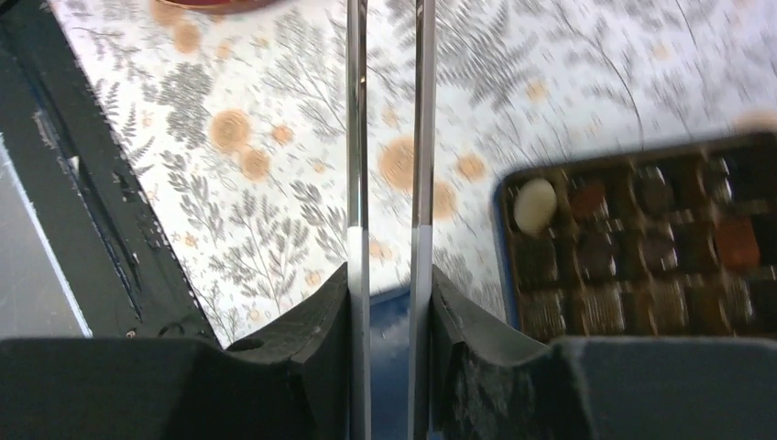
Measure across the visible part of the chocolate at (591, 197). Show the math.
True size ≈ 2.8 cm
Opposite edges: (571, 212), (605, 188)
Apparent size = sqrt((605 - 571)^2 + (212 - 188)^2) = 42 px
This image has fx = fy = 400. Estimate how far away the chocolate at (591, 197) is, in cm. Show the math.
Distance = focal length * true size / apparent size = 400 * 2.8 / 42 = 26.7 cm
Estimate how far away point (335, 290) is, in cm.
11.3
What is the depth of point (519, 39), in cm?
32.5
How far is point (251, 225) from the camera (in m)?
0.366
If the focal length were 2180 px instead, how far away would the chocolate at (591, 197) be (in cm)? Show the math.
Distance = focal length * true size / apparent size = 2180 * 2.8 / 42 = 145.3 cm
